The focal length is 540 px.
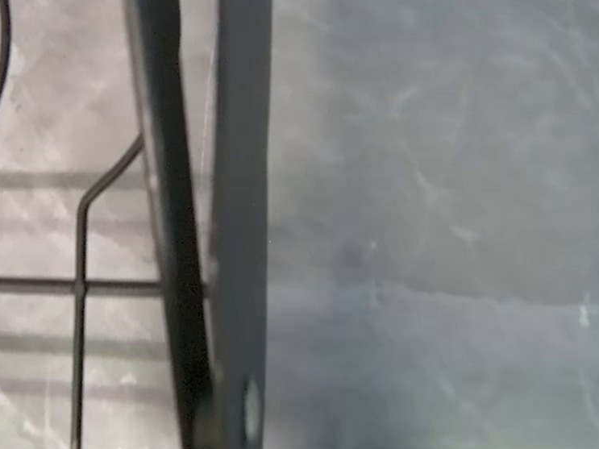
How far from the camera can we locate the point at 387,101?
125 millimetres

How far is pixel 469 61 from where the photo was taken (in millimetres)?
124

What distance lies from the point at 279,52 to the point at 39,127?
2.44 inches

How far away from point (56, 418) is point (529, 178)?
12.0 centimetres

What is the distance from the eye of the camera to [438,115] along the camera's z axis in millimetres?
124

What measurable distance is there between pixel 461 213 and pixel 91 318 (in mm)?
88

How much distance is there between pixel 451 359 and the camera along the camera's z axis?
0.124m

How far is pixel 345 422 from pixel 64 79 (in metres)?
0.101

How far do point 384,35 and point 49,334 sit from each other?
10.3 centimetres

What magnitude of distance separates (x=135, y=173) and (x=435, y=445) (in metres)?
0.088

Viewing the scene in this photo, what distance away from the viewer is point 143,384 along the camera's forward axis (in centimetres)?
12.6

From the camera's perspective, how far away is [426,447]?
12.5 cm

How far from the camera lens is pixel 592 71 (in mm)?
123

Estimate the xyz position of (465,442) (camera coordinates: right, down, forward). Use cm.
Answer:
(3.4, 4.3, 12.4)

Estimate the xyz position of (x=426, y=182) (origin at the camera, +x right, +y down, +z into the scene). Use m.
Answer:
(0.027, -0.009, 0.124)

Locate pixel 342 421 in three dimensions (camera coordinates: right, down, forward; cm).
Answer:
(0.8, 4.0, 12.5)

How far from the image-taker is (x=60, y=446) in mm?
127

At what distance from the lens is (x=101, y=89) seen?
126 millimetres
